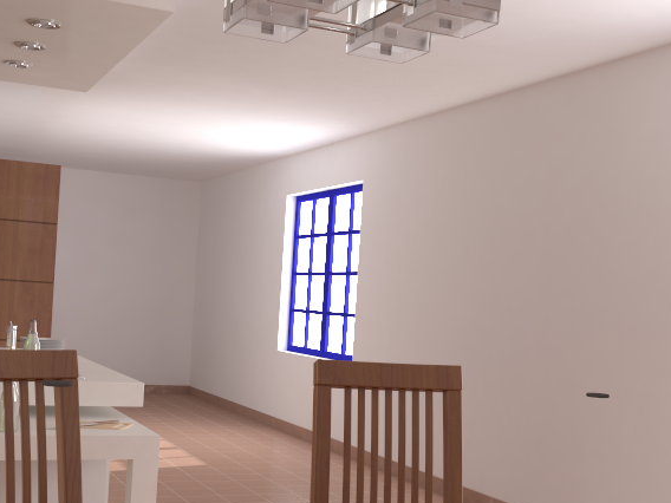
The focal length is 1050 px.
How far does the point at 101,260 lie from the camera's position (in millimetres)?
12032

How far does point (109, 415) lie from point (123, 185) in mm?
7922

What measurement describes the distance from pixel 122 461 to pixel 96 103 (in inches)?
100

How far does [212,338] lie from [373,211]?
14.0 ft

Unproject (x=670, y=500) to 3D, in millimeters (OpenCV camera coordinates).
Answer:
(1526, 1132, 4650)

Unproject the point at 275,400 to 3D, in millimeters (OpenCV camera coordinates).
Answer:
(-546, 1372, 9590)

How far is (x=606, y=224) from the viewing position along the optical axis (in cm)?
526

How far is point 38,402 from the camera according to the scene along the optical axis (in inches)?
79.4

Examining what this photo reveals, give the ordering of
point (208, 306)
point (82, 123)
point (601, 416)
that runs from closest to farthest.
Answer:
point (601, 416), point (82, 123), point (208, 306)

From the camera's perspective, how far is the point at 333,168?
872 cm

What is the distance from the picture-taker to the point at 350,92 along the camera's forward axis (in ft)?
21.7

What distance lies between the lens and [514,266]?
19.8 feet

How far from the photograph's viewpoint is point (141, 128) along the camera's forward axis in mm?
8647

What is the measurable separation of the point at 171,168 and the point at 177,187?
1.13 meters

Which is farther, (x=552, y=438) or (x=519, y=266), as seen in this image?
(x=519, y=266)

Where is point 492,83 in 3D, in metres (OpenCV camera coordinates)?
(0.90, -0.97, 6.05)

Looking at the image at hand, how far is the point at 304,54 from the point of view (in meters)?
5.69

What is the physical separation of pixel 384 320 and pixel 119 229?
539 cm

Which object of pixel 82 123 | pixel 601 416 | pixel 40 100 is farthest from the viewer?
pixel 82 123

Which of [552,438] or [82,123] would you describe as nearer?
[552,438]

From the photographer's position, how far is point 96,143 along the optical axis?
974 centimetres

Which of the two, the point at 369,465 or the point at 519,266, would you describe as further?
the point at 369,465

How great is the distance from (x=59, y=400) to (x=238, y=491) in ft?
14.6
